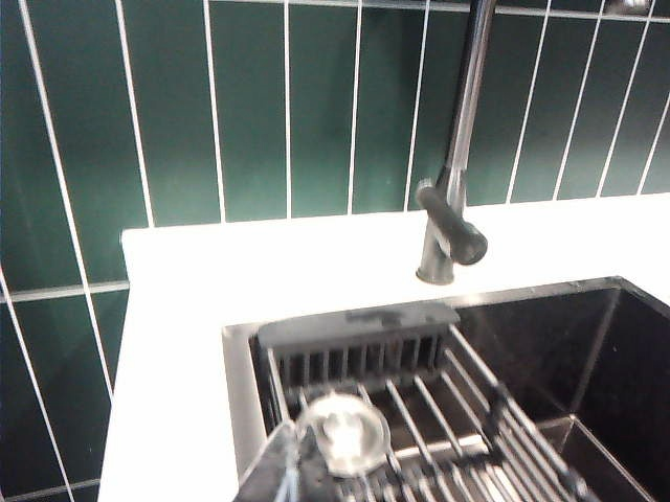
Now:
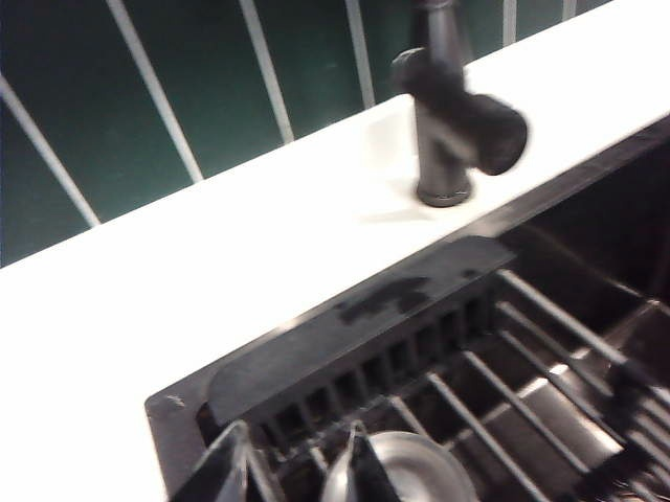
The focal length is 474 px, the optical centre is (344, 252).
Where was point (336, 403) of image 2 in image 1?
[325, 369]
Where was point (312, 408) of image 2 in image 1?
[311, 367]
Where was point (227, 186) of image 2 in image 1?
[303, 228]
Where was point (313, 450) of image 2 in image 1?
[301, 396]
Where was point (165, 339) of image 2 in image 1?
[238, 301]
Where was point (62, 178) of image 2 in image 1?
[219, 191]
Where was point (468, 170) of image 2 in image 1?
[453, 266]
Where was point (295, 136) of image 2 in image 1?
[352, 212]
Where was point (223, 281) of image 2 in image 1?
[280, 283]
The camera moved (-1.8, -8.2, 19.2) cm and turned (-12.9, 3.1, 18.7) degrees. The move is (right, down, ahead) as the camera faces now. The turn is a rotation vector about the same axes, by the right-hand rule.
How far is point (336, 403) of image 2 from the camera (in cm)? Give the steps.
Same point in image 1: (325, 369)
Lens distortion: small
With the camera's turn undone = (325, 369) rotated by (12.9, -3.1, -18.7) degrees = (321, 266)
Parallax in y = 266 - 403 = -137 px
Pixels from centre = 266 - 252 = 14 px
Depth = (focal length * move down - pixels from centre * move ahead) / parallax = (474 * (-8.2) - 14 * 19.2) / (-137) = (-3886.8 - 268.8) / (-137) = -4155.6 / (-137) = 30.3 cm
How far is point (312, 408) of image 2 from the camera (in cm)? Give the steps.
Same point in image 1: (311, 367)
Lens distortion: small
With the camera's turn undone = (311, 367) rotated by (12.9, -3.1, -18.7) degrees = (307, 269)
Parallax in y = 269 - 408 = -139 px
Pixels from centre = 269 - 252 = 17 px
Depth = (focal length * move down - pixels from centre * move ahead) / parallax = (474 * (-8.2) - 17 * 19.2) / (-139) = (-3886.8 - 326.4) / (-139) = -4213.2 / (-139) = 30.3 cm
